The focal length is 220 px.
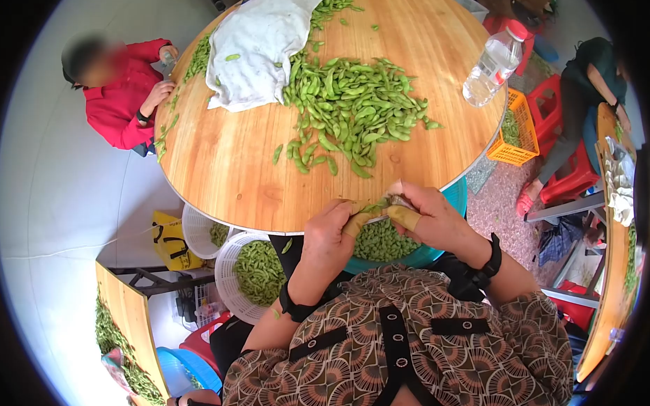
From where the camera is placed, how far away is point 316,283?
0.27m

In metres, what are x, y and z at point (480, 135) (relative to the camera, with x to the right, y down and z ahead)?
(0.303, -0.129, 0.323)

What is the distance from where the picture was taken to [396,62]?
38.6 centimetres

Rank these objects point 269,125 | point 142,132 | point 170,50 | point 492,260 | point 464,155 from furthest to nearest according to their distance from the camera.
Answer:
point 142,132 > point 170,50 > point 269,125 > point 464,155 > point 492,260

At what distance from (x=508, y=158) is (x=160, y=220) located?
7.047 feet

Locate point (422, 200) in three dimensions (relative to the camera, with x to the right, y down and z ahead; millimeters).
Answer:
(116, -2, 237)

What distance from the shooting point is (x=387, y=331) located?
0.20 meters

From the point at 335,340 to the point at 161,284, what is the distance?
0.84 m

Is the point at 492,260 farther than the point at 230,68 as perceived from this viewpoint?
No

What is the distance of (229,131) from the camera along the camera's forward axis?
0.44m

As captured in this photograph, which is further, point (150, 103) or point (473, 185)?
point (473, 185)

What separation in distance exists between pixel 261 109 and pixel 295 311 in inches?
15.98

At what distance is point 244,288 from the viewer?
971 mm

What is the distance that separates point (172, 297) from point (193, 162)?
1.13 metres

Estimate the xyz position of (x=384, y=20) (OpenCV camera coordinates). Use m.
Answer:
(0.169, -0.508, 0.421)

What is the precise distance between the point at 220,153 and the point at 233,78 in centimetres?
20.0

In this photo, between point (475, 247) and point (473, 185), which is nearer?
point (475, 247)

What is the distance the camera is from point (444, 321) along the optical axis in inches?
7.19

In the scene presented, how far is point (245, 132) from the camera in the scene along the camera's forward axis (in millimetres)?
428

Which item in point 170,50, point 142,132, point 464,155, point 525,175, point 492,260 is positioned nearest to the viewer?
point 492,260

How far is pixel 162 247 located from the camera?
0.91 meters

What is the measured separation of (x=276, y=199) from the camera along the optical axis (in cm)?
38.4

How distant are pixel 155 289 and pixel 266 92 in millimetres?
782
